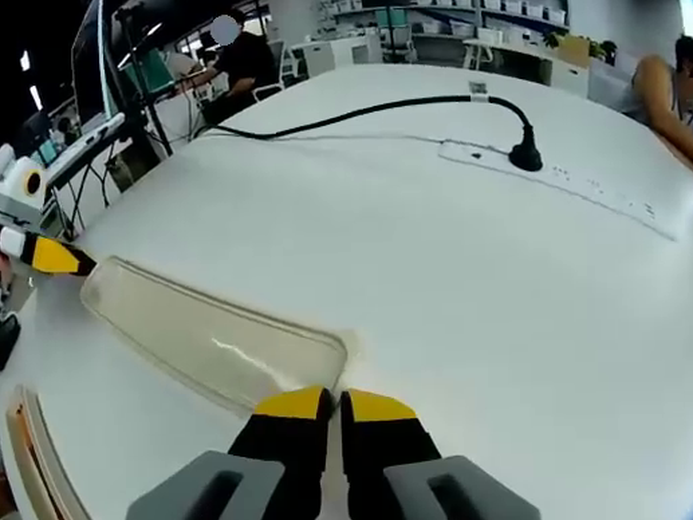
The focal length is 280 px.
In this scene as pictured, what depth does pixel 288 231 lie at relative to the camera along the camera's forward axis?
0.21 metres

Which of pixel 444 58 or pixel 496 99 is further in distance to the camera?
pixel 444 58

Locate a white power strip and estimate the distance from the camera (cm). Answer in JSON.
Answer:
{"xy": [569, 180], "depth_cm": 21.1}

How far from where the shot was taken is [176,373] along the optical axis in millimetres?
137

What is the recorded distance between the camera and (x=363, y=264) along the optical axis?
0.574ft

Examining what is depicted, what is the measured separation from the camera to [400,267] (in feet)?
0.56

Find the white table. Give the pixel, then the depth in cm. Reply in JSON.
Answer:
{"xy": [475, 290], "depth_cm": 14.9}

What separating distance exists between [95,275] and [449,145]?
41.2 centimetres

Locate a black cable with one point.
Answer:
(369,110)

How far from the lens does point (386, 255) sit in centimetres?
17.8

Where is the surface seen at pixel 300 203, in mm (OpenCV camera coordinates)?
(-38, -48, 233)

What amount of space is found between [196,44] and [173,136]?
341.3 centimetres

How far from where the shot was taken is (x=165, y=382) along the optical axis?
5.23 inches

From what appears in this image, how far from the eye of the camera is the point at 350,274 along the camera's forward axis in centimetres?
17.1

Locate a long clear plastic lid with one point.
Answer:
[208, 337]

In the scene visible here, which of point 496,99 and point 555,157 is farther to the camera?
point 555,157

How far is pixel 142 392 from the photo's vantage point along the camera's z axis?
12.8cm

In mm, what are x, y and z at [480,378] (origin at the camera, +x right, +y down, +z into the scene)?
(64, 56, 115)

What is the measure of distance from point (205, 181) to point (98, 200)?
4.554 ft

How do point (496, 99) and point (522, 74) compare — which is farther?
point (522, 74)

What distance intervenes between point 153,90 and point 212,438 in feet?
5.59
